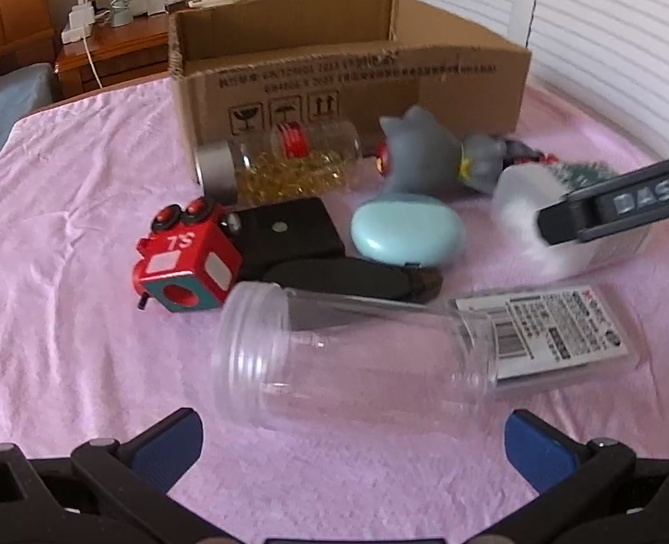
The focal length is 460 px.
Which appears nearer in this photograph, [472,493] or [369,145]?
[472,493]

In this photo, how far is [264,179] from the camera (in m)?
0.251

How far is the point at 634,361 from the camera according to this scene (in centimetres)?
18.3

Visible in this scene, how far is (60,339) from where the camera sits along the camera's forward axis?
0.658 feet

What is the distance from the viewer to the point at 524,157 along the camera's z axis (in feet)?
0.896

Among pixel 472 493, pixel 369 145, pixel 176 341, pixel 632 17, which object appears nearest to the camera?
pixel 472 493

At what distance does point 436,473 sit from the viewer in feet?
0.513

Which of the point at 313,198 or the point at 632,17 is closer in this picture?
the point at 313,198

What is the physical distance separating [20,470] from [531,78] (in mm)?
808

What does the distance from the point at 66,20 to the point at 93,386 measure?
1183mm

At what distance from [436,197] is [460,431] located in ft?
0.484

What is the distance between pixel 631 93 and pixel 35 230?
686 millimetres

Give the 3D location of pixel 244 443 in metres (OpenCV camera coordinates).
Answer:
(-0.035, 0.065, 0.166)

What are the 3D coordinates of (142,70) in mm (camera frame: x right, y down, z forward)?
(-399, -422, 841)

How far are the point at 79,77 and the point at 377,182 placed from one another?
811 millimetres

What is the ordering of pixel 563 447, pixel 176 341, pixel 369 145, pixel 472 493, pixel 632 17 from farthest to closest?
pixel 632 17 > pixel 369 145 > pixel 176 341 > pixel 472 493 > pixel 563 447

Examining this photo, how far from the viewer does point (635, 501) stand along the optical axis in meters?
0.073

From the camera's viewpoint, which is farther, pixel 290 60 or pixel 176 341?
pixel 290 60

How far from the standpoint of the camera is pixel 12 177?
31.4 centimetres

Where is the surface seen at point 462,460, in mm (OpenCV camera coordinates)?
(48, 70, 160)

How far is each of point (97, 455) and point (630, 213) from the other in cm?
17.0

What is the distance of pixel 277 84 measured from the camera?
25.6 cm

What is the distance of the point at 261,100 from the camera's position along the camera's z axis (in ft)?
0.850
